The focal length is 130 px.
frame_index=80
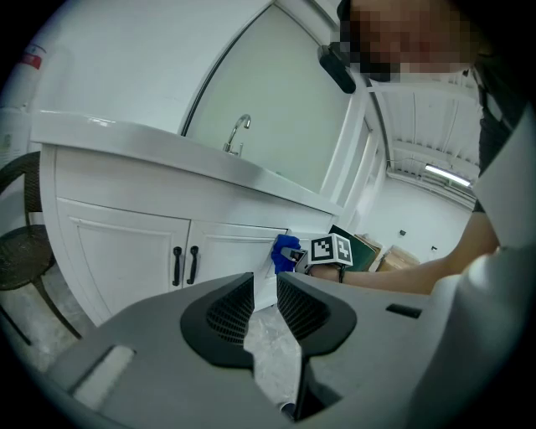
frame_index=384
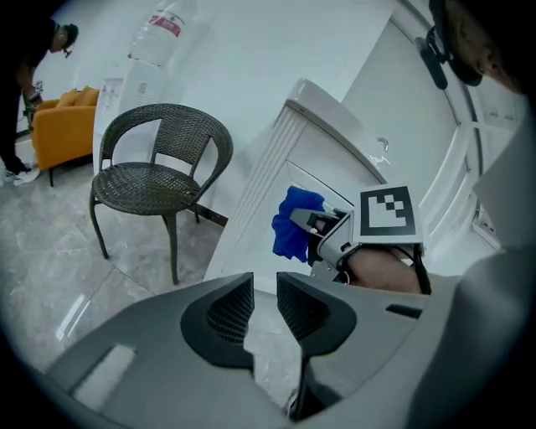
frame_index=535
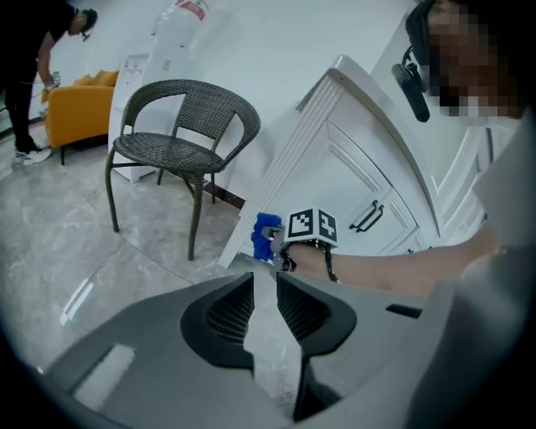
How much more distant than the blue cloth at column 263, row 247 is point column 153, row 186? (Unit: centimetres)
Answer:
Roughly 34.1 centimeters.
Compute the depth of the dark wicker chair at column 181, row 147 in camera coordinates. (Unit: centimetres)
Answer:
Roughly 43.3 centimeters.
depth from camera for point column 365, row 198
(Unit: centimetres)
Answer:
Roughly 32.3 centimeters.
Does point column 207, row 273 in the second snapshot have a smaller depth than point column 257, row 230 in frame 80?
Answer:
No.
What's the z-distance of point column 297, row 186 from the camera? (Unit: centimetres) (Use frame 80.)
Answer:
Roughly 35.7 centimeters.
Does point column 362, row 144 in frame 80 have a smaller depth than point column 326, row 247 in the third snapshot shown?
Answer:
No.
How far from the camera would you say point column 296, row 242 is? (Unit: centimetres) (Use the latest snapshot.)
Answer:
Roughly 22.7 centimeters.
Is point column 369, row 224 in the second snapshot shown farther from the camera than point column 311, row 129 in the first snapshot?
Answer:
No.
